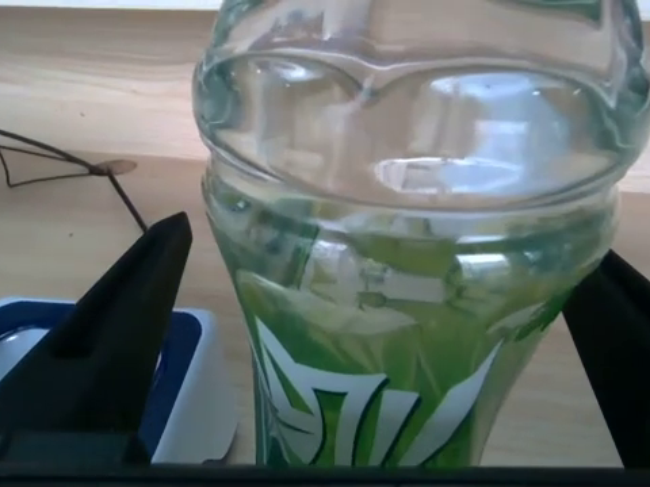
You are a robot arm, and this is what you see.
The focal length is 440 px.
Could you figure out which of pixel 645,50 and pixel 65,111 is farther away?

Pixel 65,111

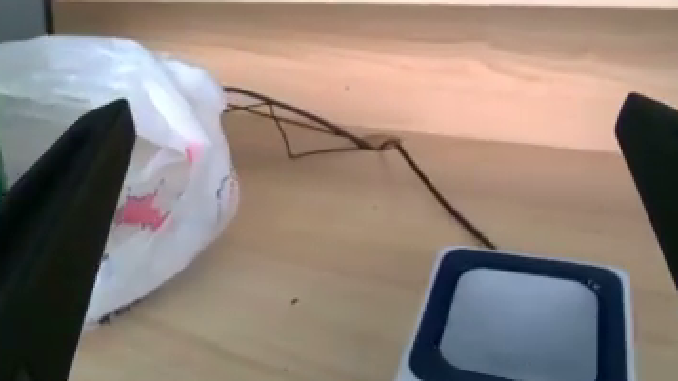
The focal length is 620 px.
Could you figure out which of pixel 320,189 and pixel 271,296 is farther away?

Pixel 320,189

